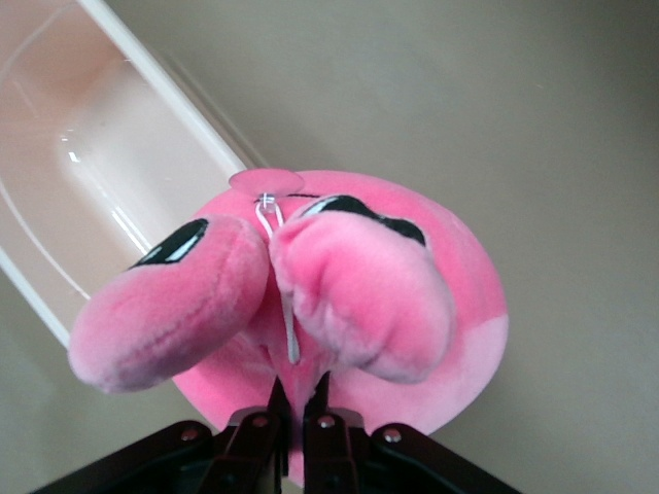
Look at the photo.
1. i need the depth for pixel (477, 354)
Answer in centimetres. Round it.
16
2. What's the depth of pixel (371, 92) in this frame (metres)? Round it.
0.42
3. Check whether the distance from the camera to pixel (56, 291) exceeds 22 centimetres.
Yes.
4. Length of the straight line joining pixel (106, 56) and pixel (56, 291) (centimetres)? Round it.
28
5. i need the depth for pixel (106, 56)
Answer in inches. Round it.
18
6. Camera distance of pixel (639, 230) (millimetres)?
374
